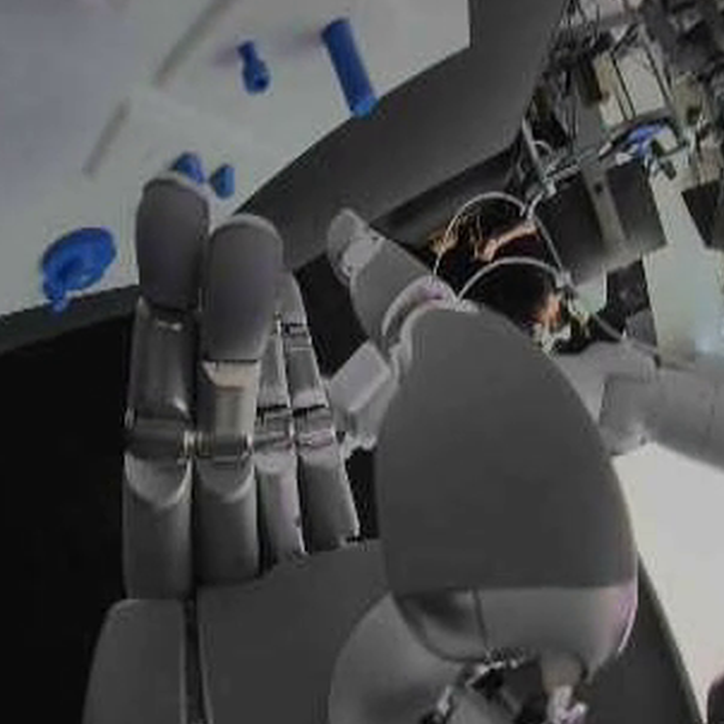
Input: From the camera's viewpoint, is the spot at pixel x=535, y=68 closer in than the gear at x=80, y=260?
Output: no
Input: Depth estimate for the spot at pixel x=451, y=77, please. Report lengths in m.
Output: 0.259
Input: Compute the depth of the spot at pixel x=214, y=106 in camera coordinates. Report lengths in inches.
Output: 6.2
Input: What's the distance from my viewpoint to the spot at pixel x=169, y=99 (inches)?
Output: 5.3
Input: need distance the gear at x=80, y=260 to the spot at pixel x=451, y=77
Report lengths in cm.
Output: 34.7
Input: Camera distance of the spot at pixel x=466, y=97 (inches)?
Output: 12.0
